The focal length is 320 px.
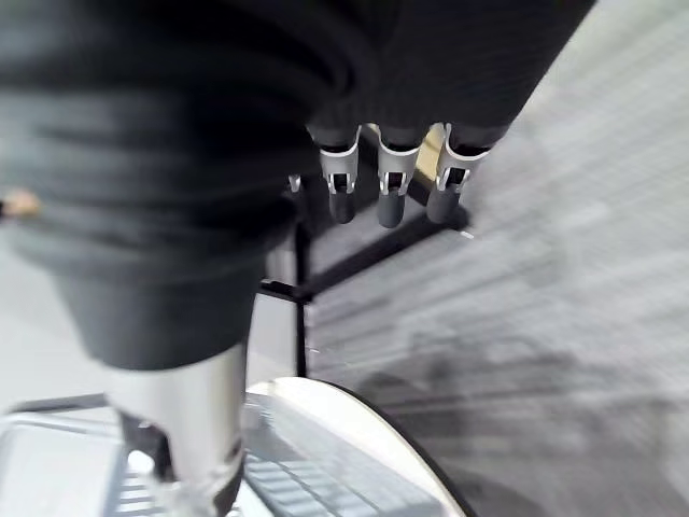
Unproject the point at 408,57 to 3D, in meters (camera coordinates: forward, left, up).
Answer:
(0.059, -0.013, 0.039)

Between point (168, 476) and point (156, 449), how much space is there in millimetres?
18

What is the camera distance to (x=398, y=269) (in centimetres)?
74.7

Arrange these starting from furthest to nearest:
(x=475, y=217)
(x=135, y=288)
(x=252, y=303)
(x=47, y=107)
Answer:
1. (x=475, y=217)
2. (x=252, y=303)
3. (x=135, y=288)
4. (x=47, y=107)

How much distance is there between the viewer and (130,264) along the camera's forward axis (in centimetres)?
6.1

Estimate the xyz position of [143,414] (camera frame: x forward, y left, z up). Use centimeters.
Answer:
(9.9, 5.8, -4.3)

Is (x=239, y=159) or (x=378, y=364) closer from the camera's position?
(x=239, y=159)

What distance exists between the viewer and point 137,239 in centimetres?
5.8

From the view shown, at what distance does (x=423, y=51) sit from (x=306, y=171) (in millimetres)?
30

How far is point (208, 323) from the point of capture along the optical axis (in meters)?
0.079

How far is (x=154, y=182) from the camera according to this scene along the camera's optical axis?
5.2 centimetres

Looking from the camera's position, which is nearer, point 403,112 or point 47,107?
point 47,107

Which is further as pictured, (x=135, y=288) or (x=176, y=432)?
(x=176, y=432)

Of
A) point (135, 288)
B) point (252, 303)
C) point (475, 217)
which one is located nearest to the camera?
point (135, 288)

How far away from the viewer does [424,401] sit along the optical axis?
652 millimetres

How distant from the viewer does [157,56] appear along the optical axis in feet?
0.138

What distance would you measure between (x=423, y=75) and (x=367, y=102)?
0.48 inches

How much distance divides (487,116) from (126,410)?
127 millimetres

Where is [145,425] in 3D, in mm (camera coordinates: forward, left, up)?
(102, 60, -48)

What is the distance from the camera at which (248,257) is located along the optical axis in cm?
6.9

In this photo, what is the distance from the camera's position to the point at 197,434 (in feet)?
0.363

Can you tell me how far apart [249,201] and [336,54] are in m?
0.030
